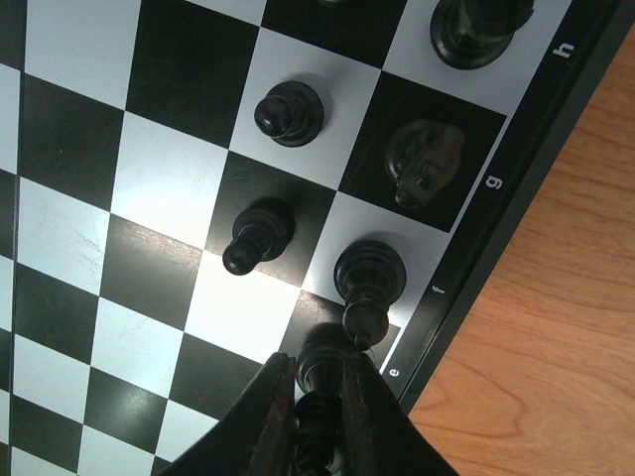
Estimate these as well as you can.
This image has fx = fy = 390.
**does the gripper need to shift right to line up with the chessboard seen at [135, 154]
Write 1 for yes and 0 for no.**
0

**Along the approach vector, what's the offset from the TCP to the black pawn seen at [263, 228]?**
2.2 centimeters

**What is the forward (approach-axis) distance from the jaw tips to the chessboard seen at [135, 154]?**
3.8 centimeters

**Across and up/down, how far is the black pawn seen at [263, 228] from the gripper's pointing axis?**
left: 1.6 centimeters and up: 3.0 centimeters

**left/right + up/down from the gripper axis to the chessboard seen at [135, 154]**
left: 5.4 centimeters and up: 4.5 centimeters

